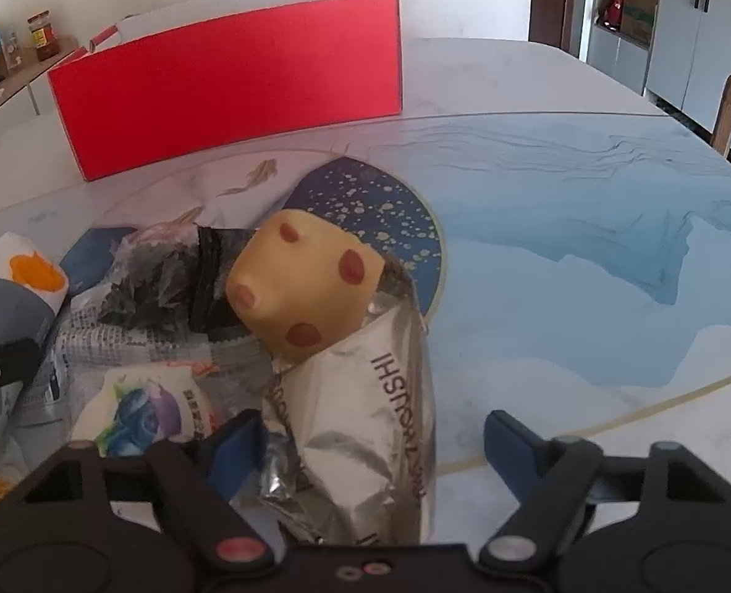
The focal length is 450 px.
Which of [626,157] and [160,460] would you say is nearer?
[160,460]

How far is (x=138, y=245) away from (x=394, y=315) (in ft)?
0.440

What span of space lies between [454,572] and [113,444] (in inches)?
4.46

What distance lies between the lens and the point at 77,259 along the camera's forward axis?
0.856ft

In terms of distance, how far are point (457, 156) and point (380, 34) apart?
0.373 feet

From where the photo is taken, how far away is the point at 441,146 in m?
0.324

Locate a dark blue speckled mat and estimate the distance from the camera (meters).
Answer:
(376,203), 0.273 meters

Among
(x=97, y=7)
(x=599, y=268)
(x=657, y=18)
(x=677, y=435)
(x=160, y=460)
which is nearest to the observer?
(x=160, y=460)

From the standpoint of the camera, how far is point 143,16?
408 mm

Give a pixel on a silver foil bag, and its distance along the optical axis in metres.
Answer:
[369,400], 0.122 metres

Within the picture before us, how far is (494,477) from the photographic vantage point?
15.0 cm

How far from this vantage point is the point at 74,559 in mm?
46

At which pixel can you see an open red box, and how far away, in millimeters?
(228, 68), 302 millimeters

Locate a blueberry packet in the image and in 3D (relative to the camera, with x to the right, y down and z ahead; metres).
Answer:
(141, 411), at (-0.071, 0.036, 0.130)

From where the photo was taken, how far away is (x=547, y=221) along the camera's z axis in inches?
10.03

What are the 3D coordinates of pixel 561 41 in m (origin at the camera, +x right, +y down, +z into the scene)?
(1.338, -1.778, 2.613)

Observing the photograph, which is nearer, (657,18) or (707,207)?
(707,207)

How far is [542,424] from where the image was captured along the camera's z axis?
16.3cm

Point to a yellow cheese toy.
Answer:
(304, 290)

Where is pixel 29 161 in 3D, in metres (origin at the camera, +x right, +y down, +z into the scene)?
(-0.384, -0.158, 0.407)

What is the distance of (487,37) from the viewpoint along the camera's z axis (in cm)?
115.2

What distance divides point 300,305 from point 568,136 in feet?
0.992
